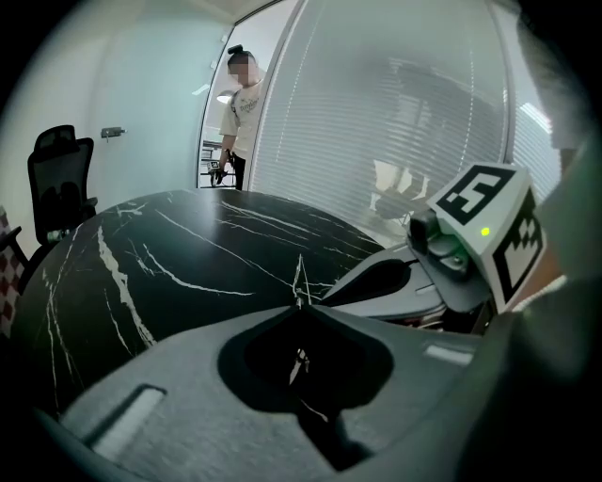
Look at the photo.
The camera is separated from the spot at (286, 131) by 60.5 centimetres.
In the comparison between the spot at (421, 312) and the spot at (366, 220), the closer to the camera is the spot at (421, 312).
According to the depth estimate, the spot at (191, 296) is 13.3 centimetres from the camera.
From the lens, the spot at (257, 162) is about 75.3 centimetres away.
